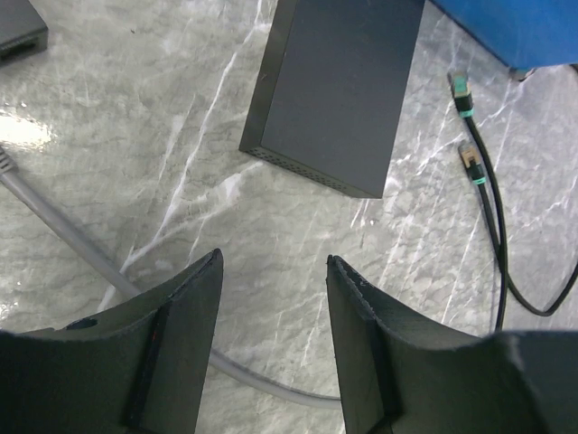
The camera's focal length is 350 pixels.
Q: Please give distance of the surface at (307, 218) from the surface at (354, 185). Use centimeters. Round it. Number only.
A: 4
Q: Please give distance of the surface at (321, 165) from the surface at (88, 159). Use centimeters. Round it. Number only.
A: 12
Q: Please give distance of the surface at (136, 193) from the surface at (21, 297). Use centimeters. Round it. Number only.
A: 6
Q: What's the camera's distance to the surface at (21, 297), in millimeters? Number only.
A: 148
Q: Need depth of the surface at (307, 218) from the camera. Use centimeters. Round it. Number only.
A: 23
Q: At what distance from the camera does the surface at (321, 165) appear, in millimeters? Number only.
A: 205
